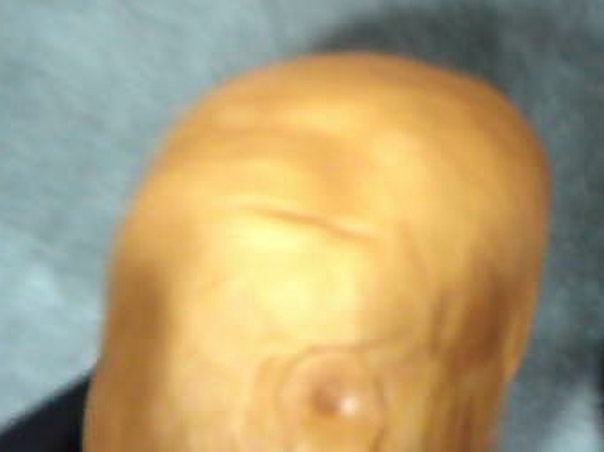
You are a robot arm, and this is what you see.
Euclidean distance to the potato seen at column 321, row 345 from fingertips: 0.050 m
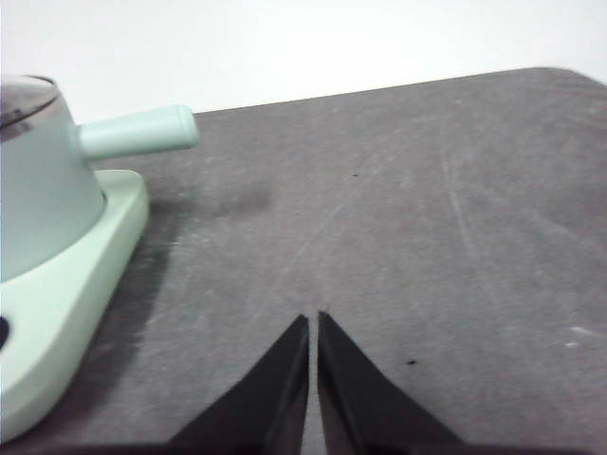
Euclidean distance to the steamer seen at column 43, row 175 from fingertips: 0.233 m
